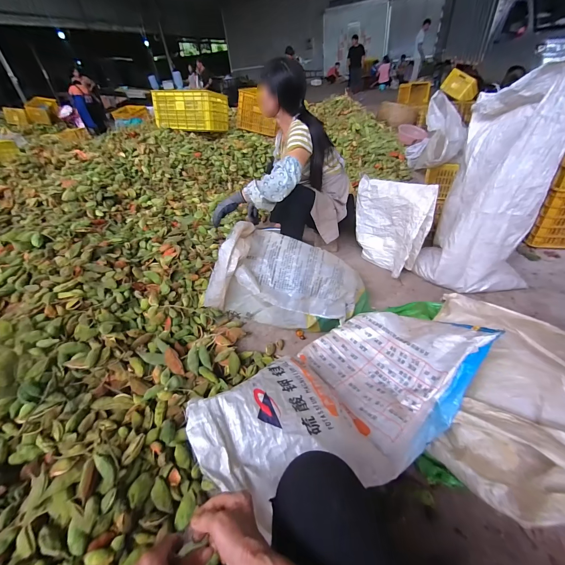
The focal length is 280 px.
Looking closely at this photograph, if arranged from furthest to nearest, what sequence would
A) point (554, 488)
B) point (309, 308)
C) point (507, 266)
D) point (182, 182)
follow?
point (182, 182), point (507, 266), point (309, 308), point (554, 488)

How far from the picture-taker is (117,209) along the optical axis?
1.845 m

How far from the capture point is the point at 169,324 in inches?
45.44

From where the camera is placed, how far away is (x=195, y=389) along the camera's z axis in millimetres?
935

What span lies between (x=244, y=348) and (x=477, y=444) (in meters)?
0.793

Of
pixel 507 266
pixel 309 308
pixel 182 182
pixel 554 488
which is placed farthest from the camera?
pixel 182 182

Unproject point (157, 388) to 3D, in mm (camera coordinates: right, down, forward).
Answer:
(-403, 341, 896)

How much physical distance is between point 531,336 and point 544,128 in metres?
0.693

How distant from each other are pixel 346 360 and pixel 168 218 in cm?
151.4

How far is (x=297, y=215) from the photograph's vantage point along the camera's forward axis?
138.4 centimetres

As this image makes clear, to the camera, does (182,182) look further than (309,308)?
Yes

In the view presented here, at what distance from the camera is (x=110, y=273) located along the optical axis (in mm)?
1266

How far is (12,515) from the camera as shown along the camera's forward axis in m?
0.652

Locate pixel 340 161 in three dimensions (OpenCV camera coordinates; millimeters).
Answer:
(281, -590, 1356)

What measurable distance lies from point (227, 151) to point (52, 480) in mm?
2592

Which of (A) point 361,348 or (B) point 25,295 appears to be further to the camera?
(B) point 25,295

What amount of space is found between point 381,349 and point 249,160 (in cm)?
231.0

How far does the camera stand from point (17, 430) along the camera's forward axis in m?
0.818

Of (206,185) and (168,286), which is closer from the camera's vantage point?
(168,286)

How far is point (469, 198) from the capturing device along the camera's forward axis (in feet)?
4.060

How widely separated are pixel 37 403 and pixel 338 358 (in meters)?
0.932

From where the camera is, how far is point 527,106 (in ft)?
3.209

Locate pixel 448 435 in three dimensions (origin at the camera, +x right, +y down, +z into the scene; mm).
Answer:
(467, 431, 781)
